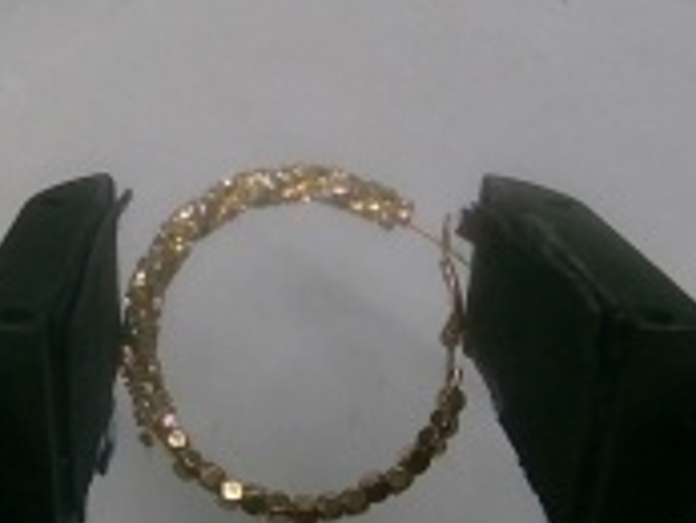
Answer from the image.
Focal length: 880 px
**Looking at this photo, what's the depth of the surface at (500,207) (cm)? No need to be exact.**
10 cm.

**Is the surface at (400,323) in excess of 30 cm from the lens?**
No.

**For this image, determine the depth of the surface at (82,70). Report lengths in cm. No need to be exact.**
19 cm.

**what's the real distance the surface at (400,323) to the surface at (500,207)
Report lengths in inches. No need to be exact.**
3 in.

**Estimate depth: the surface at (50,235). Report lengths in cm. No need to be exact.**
9 cm.

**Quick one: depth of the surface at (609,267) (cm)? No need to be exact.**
9 cm.

